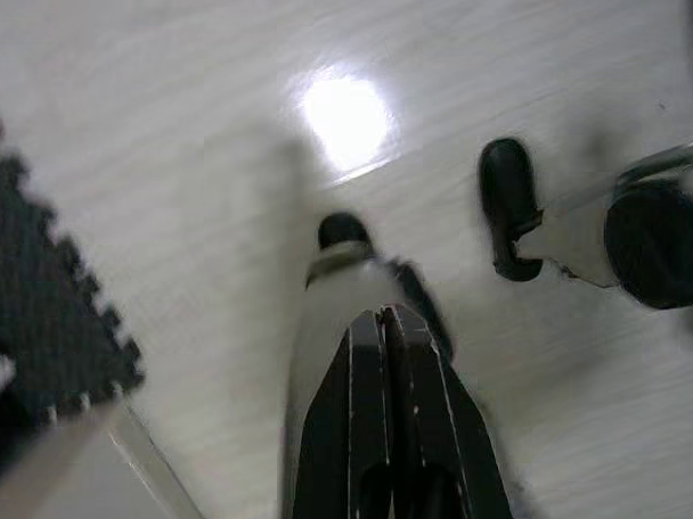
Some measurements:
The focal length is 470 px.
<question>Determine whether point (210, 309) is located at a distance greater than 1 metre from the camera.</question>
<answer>No</answer>
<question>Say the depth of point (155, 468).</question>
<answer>About 0.66 metres</answer>
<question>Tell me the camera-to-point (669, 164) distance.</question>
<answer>About 0.33 metres</answer>
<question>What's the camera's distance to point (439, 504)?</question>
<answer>About 0.06 metres</answer>
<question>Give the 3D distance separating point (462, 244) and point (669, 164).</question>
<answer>About 0.29 metres</answer>
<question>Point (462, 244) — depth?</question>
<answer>About 0.60 metres</answer>
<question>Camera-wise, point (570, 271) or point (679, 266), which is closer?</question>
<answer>Point (679, 266)</answer>
